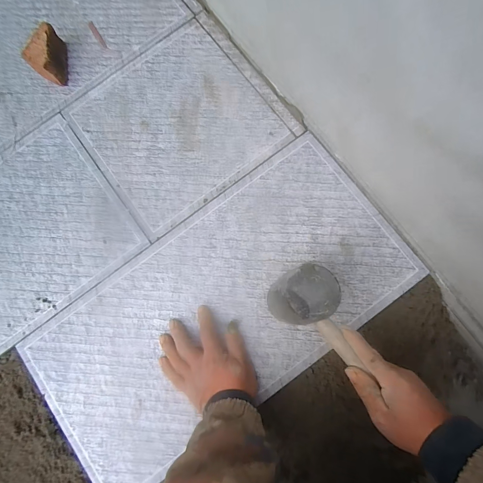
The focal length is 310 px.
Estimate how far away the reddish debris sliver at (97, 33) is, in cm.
57.0
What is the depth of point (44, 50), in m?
0.509
